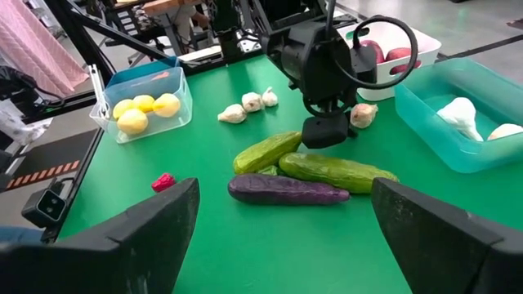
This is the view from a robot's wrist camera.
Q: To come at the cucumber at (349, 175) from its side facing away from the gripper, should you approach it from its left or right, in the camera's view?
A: right
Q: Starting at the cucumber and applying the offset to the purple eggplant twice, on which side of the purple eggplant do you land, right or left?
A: left
